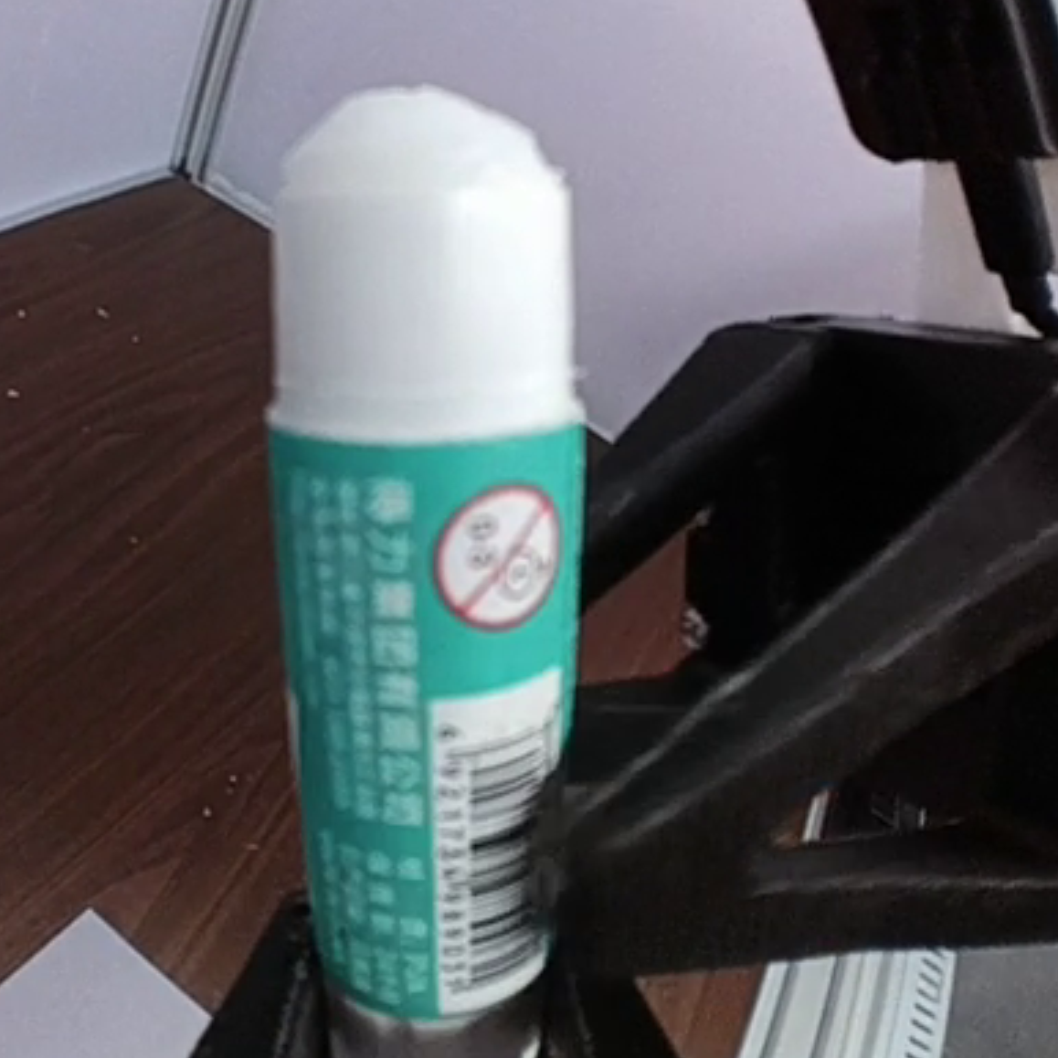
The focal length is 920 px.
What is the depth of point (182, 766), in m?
0.394
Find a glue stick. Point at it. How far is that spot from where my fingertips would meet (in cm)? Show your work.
Where the fingertips would meet: at (434, 937), depth ≈ 9.3 cm
Glue stick: at (428, 415), depth ≈ 5.5 cm
Forward = object depth - fingertip depth = 5.5 - 9.3 = -3.8 cm
Right of the fingertips ≈ -0.1 cm
Down from the fingertips ≈ -5.6 cm
Distance = √(forward² + right² + down²) = √((-3.8)² + (-0.1)² + (-5.6)²) = 6.8 cm
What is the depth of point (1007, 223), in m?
0.111
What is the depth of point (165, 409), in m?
0.568
